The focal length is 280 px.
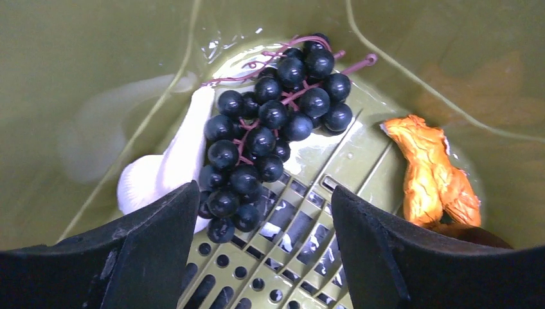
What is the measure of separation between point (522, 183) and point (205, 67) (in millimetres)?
225

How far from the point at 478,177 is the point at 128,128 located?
24.5cm

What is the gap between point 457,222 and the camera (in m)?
0.194

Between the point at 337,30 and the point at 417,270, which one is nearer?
the point at 417,270

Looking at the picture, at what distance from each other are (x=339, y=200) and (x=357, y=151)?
8.7 centimetres

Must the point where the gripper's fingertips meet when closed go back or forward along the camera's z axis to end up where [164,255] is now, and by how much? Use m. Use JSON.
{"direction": "back", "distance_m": 0.046}

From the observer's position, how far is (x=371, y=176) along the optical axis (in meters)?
0.211

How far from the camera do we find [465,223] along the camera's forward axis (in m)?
0.180

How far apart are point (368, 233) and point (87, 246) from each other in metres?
0.083

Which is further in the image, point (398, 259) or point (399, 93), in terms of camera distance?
point (399, 93)

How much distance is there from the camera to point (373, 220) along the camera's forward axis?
9.5 cm

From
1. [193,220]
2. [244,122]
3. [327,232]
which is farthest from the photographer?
[327,232]

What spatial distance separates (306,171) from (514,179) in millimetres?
139

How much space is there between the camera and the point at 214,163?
0.165 metres

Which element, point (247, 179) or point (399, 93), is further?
point (399, 93)

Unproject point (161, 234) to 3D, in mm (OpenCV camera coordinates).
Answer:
(-38, 28, 101)

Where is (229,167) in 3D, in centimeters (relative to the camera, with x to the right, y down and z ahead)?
(-2.3, 0.6, 16.7)

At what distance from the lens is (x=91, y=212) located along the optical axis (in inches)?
6.68

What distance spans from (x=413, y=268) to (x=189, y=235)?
0.335 feet

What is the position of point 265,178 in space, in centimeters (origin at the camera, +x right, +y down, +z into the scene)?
(-0.2, 1.3, 17.5)

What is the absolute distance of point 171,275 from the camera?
111mm

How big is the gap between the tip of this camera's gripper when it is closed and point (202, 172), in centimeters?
4.7

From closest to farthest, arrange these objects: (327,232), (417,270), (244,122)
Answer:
(417,270)
(244,122)
(327,232)

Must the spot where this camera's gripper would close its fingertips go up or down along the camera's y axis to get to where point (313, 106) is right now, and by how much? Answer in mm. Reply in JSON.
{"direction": "up", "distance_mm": 49}

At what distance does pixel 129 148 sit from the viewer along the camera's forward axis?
16.7 centimetres

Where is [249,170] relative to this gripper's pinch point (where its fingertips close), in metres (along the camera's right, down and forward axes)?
(-0.009, -0.011, 0.018)

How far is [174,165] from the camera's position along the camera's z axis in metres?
0.172
